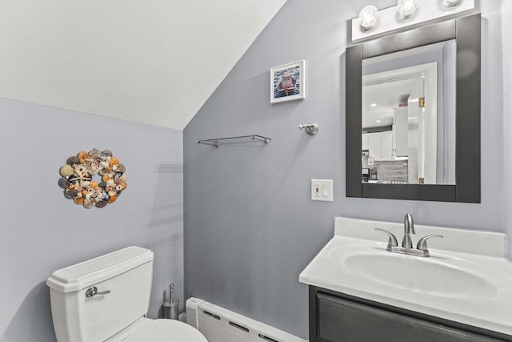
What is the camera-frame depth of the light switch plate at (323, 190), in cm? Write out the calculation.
Edges: (310, 190), (333, 190)
True size across the line of sight: about 12.0 cm
Apparent size = 333 - 310 = 23 px
Focal length: about 250 px
Distance = focal length * true size / apparent size = 250 * 12.0 / 23 = 130.4 cm
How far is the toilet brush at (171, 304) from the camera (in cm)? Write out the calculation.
Edges: (170, 283), (170, 319)
True size across the line of sight: about 24.9 cm
Apparent size = 319 - 283 = 36 px
Distance = focal length * true size / apparent size = 250 * 24.9 / 36 = 172.9 cm
